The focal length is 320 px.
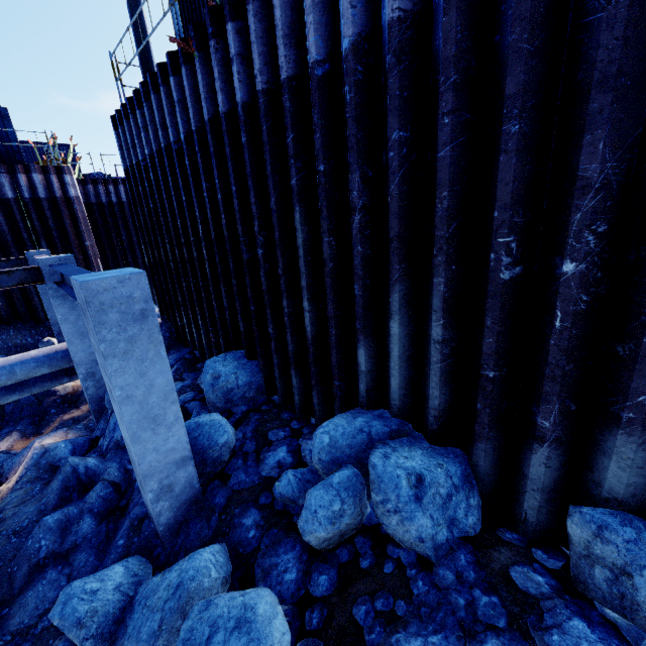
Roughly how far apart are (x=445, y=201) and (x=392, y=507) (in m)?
2.87

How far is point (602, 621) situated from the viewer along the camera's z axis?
7.72 ft

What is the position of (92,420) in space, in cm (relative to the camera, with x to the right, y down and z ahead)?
(-628, 265, 880)

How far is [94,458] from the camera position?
6238mm

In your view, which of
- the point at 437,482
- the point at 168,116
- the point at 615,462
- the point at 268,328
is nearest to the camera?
the point at 615,462

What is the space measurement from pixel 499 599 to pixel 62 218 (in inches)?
731

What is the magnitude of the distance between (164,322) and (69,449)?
376 cm

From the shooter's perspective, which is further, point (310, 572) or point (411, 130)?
point (310, 572)

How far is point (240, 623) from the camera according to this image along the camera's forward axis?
8.34 ft

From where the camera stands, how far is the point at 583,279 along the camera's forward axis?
7.54 feet

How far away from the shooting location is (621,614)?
232cm

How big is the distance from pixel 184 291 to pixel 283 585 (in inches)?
266

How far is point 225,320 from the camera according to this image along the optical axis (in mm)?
6930

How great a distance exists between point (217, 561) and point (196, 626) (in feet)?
3.14

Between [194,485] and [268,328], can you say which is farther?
[268,328]

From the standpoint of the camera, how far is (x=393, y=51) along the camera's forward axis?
9.12 ft

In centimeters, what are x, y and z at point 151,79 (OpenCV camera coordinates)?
(-325, -463, 613)

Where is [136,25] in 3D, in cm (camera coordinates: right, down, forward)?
(-433, -692, 752)

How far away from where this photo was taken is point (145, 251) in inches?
366

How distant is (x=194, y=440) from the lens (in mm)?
4887

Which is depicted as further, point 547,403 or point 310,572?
point 310,572

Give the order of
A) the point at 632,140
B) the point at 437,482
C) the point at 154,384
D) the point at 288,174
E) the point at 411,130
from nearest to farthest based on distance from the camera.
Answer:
the point at 632,140 → the point at 411,130 → the point at 437,482 → the point at 154,384 → the point at 288,174

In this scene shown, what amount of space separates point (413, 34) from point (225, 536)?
563 cm
